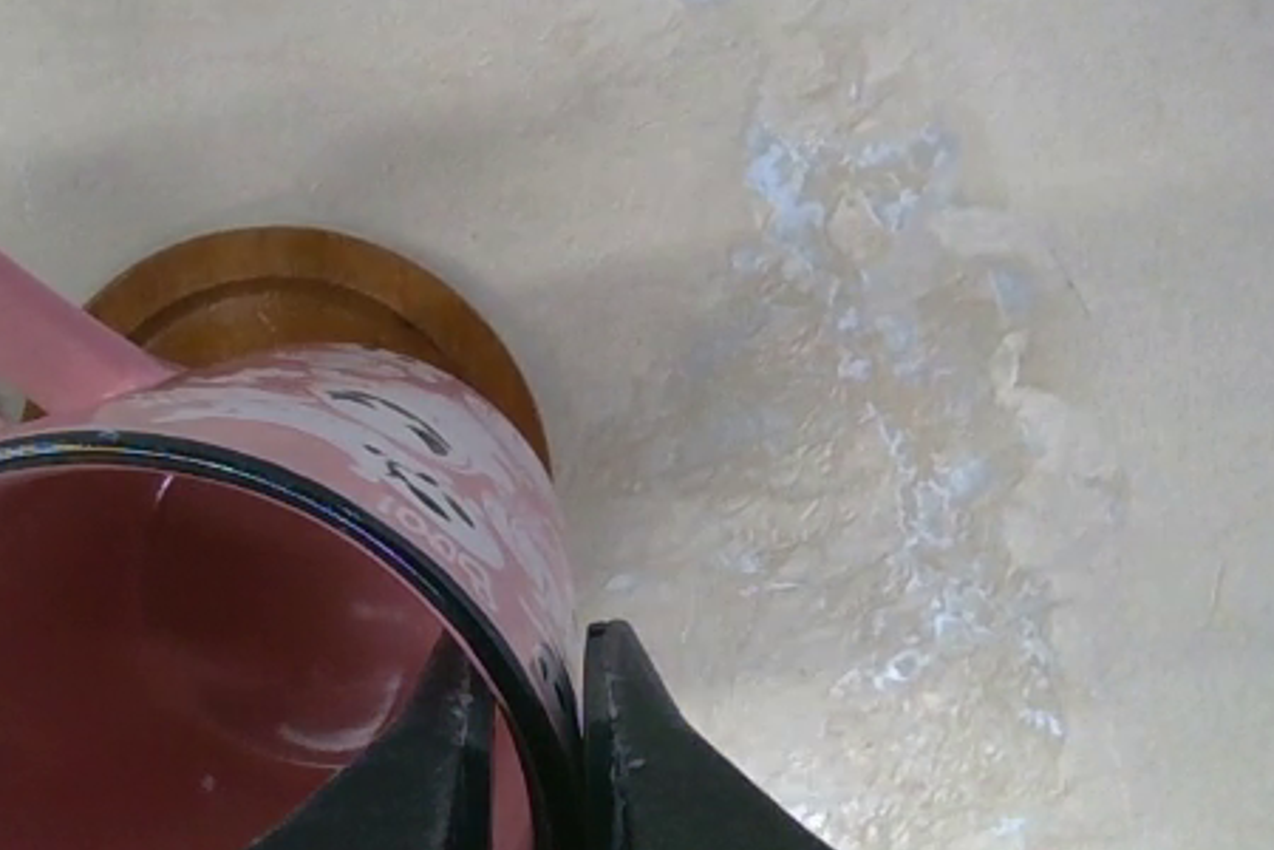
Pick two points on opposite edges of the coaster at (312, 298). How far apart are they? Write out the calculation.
Physical size ≈ 7.8 cm
Opposite edges: (134, 266), (517, 366)
Size in pixels = √((517 − 134)² + (366 − 266)²) = 396 px
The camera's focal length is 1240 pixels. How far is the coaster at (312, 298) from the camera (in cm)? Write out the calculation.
Distance from the camera = focal length × physical size ÷ size in pixels = 1240 × 7.8 ÷ 396 = 24.4 cm
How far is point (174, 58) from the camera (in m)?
0.247
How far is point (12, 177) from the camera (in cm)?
25.0
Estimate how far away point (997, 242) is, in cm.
25.2
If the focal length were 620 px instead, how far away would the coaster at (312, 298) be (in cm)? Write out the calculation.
Distance from the camera = focal length × physical size ÷ size in pixels = 620 × 7.8 ÷ 396 = 12.2 cm
